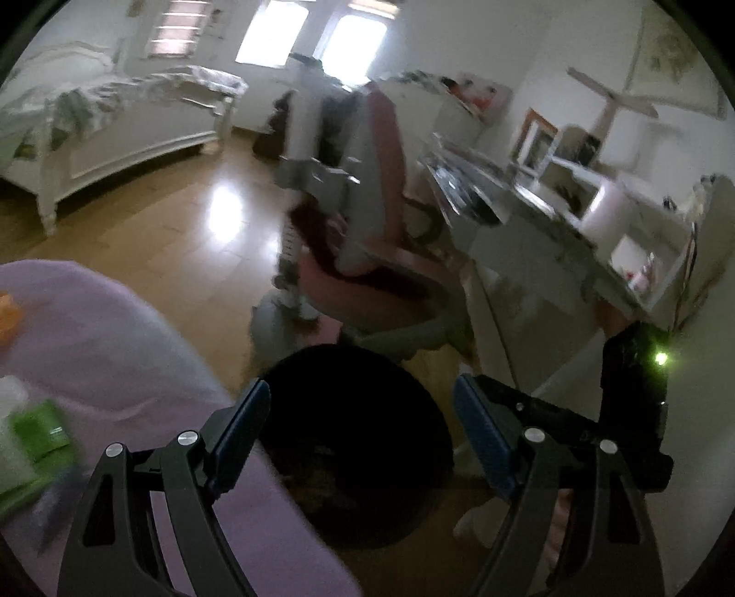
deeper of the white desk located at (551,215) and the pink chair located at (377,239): The pink chair
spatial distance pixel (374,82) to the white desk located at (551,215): 245.7 centimetres
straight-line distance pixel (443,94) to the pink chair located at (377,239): 181.1 centimetres
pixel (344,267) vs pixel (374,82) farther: Pixel (374,82)
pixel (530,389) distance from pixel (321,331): 63.9 centimetres
